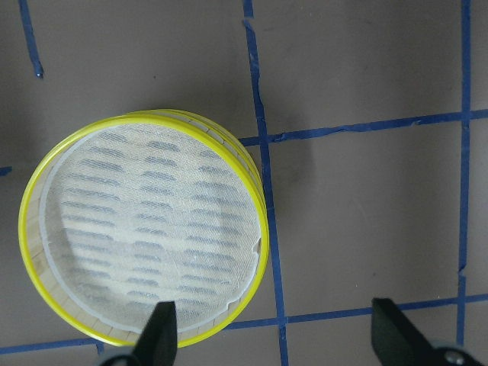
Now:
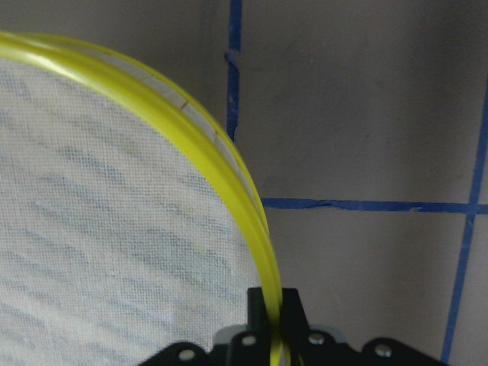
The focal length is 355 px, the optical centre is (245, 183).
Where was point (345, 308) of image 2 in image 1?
[369, 214]
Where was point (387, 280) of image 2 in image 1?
[401, 186]
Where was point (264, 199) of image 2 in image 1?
[289, 133]
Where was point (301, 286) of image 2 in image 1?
[329, 201]
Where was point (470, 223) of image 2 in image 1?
[466, 128]
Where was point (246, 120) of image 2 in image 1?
[266, 71]
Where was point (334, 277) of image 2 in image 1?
[356, 190]
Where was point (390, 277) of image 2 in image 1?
[403, 183]
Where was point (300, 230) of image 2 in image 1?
[322, 154]
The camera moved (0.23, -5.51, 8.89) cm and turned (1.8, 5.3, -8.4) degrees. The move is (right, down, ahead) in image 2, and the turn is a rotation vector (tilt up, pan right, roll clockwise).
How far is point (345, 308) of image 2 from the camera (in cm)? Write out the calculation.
Match in image 1: (369, 214)
Lens distortion: small
Without the rotation = (369, 214) rotated by (-1.8, -5.3, 8.4) degrees = (327, 239)
Parallax in y = 239 − 308 = -69 px
Pixels from centre = 239 − 183 = 56 px
Depth = (focal length × move down − pixels from centre × move ahead) / parallax = (355 × (-5.51) − 56 × 8.89) / (-69) = (-1956.05 − 497.84) / (-69) = -2453.89 / (-69) = 35.6 cm
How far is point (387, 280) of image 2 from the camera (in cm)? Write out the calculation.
Match in image 1: (401, 186)
Lens distortion: small
Without the rotation = (401, 186) rotated by (-1.8, -5.3, 8.4) degrees = (361, 216)
Parallax in y = 216 − 280 = -64 px
Pixels from centre = 216 − 183 = 33 px
Depth = (focal length × move down − pixels from centre × move ahead) / parallax = (355 × (-5.51) − 33 × 8.89) / (-64) = (-1956.05 − 293.37) / (-64) = -2249.42 / (-64) = 35.1 cm
